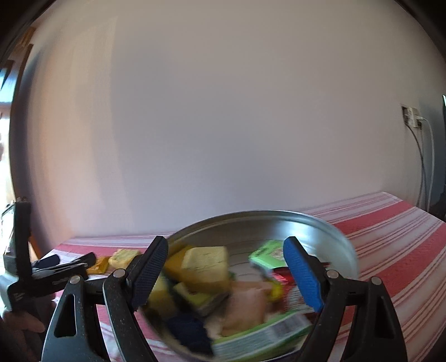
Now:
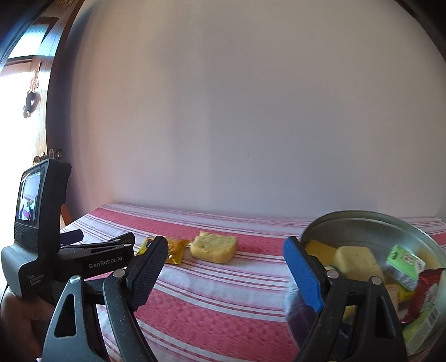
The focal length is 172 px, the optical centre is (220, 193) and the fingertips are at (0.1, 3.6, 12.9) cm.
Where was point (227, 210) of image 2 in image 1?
[150, 230]
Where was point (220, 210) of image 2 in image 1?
[144, 231]
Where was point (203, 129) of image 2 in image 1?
[119, 166]
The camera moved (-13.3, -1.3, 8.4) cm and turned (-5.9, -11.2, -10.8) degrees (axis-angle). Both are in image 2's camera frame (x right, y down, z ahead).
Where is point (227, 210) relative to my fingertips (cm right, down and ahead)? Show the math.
In image 1: (150, 230)
Lens distortion: too large to triangulate
Depth by eye ≈ 37.9 cm
Right of the camera ≈ 1.5 cm
Down from the camera ≈ 3.9 cm
Offset = (right, down, depth) - fingertips = (1.5, 3.9, 37.9) - (0.1, 3.6, 12.9) = (1.4, 0.3, 25.0) cm
Between the fingers? no
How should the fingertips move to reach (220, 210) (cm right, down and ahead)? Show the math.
In image 1: (144, 231)
Lens distortion: too large to triangulate
Depth by eye ≈ 38.3 cm
Right of the camera ≈ 0.0 cm
Down from the camera ≈ 4.0 cm
Offset = (right, down, depth) - fingertips = (0.0, 4.0, 38.3) - (0.1, 3.6, 12.9) = (-0.1, 0.4, 25.4) cm
Between the fingers? no
